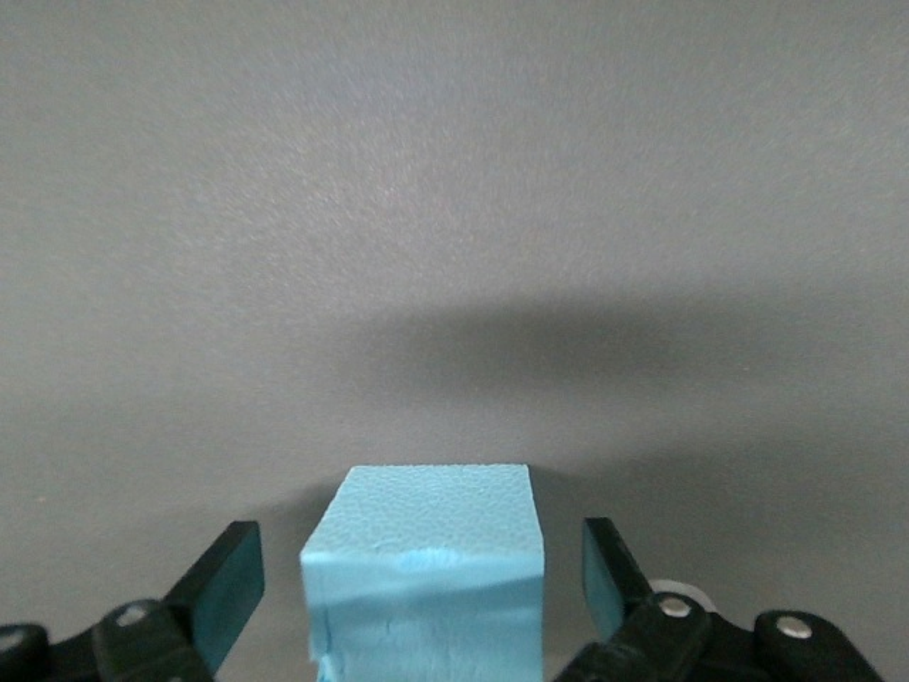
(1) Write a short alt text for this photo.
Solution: A light blue foam-like block sits between two open black gripper fingers on a plain grey surface.
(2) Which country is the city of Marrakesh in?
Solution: Morocco
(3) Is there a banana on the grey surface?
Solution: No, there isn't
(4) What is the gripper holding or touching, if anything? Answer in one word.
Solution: Nothing
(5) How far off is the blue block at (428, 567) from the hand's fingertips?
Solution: 1.8 inches
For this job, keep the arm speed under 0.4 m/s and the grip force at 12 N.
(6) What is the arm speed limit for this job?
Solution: 0.4 m/s
